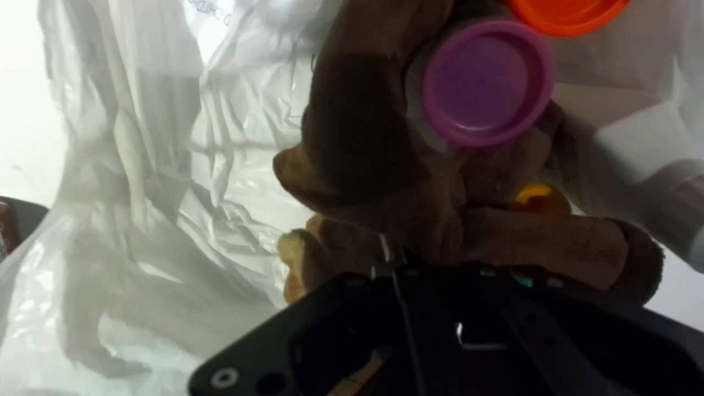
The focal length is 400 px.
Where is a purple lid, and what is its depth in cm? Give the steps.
Position in the image: (489, 83)
Opposite edges: (422, 98), (551, 67)
Size in the image = √((551 − 422)² + (98 − 67)²) = 133 px
Physical size ≈ 5.1 cm
Depth = focal length × physical size ÷ size in the image = 400 × 5.1 ÷ 133 = 15.3 cm
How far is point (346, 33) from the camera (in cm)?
13.8
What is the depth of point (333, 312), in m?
0.11
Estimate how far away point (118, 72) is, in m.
0.19
